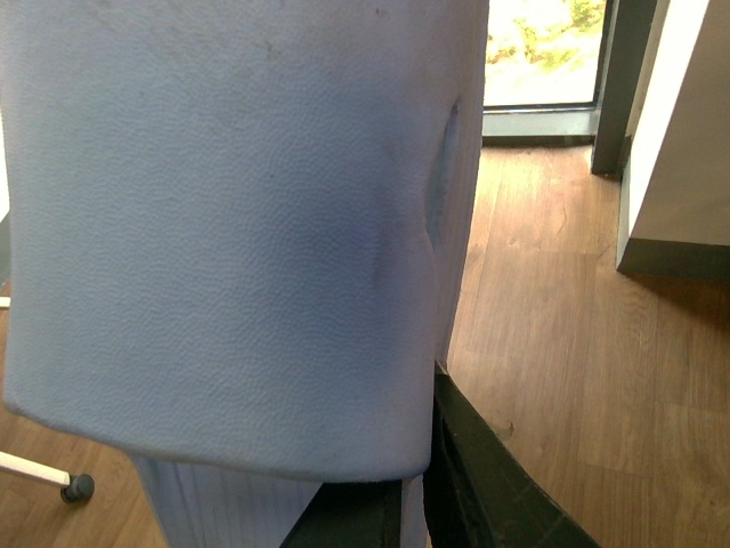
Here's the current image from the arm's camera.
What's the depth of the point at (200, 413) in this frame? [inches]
Roughly 2.3 in.

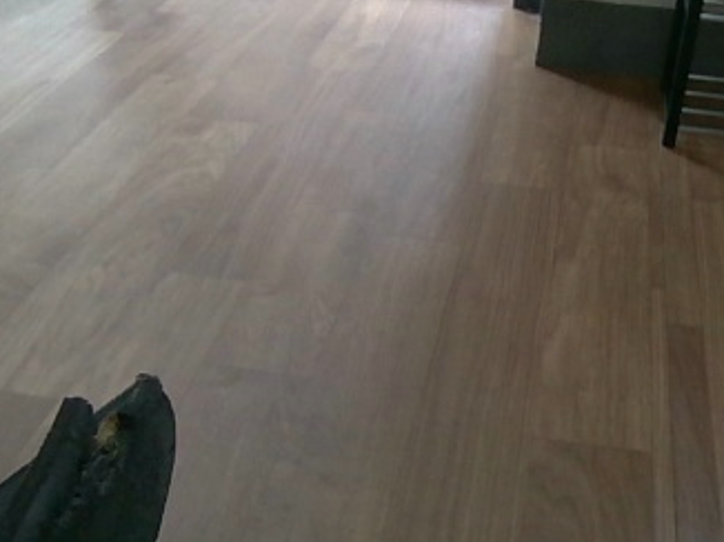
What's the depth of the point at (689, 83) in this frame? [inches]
Roughly 49.2 in.

